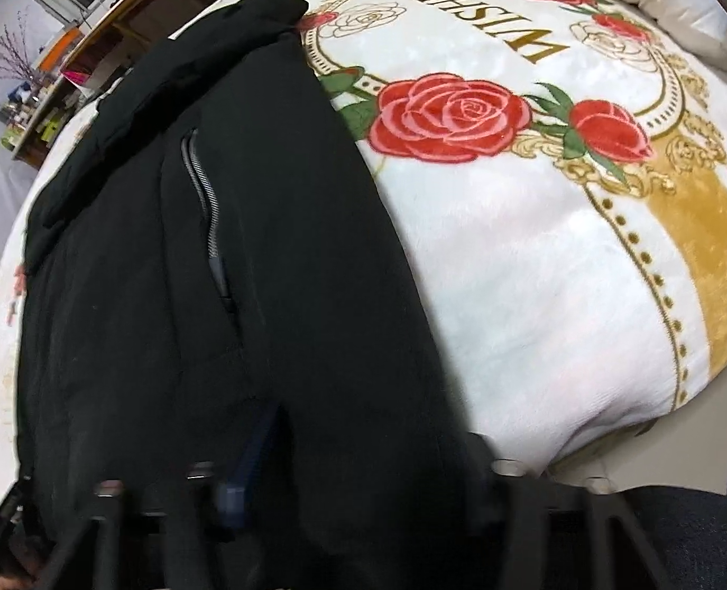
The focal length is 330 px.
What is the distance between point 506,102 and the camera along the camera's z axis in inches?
5.87

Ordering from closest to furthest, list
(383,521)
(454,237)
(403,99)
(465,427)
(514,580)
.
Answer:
(514,580) < (383,521) < (465,427) < (454,237) < (403,99)

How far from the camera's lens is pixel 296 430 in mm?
99

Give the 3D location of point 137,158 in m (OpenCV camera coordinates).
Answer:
(-0.205, -0.132, 0.228)

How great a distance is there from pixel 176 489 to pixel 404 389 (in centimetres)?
7.1

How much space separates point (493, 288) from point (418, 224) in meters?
0.043

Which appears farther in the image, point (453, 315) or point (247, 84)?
point (247, 84)

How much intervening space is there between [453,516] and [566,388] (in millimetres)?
59

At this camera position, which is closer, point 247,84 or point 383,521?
point 383,521

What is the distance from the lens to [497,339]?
0.364 ft

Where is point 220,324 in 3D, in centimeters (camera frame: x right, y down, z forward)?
(-6.0, 1.1, 12.8)

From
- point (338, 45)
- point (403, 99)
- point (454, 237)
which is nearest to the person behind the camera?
point (454, 237)

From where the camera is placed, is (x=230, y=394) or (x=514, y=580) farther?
(x=230, y=394)

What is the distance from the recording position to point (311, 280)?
114 mm

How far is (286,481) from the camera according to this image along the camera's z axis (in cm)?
9.1

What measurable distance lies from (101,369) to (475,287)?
0.206 m

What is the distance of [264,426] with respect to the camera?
0.090 meters

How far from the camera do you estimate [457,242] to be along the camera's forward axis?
129 mm

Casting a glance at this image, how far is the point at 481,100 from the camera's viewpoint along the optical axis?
0.508 feet

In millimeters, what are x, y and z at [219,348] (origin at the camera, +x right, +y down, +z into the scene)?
(-60, 21, 125)

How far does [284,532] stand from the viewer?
8.3 centimetres

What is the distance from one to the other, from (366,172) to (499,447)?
0.415 feet

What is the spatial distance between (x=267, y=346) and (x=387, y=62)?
217 mm
